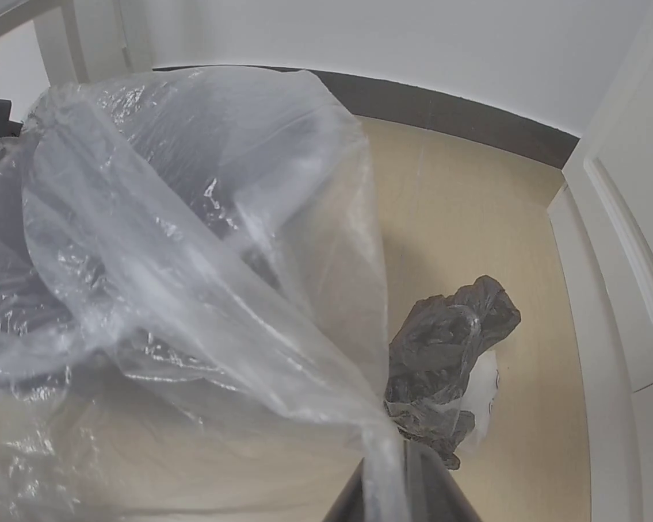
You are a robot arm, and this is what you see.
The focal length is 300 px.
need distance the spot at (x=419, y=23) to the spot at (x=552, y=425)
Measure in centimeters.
71.2cm

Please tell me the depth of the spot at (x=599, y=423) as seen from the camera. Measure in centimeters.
20.1cm

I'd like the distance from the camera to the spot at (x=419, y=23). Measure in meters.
0.485m

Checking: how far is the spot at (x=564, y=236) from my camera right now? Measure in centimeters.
38.0cm

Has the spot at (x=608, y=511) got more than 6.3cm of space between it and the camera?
yes

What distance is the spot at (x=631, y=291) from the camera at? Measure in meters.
0.198m

